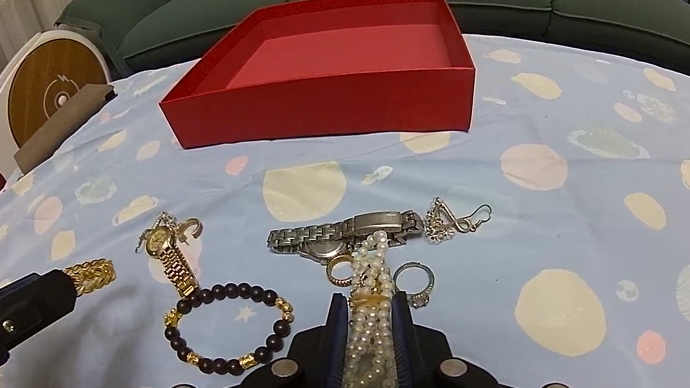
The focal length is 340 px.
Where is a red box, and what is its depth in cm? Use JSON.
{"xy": [363, 61], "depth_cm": 32.9}
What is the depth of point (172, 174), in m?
0.249
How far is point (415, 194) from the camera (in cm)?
20.0
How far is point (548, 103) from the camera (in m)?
0.250
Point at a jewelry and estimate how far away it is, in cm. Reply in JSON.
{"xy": [205, 363], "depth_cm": 14.2}
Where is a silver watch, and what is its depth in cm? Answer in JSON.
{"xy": [319, 242], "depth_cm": 18.3}
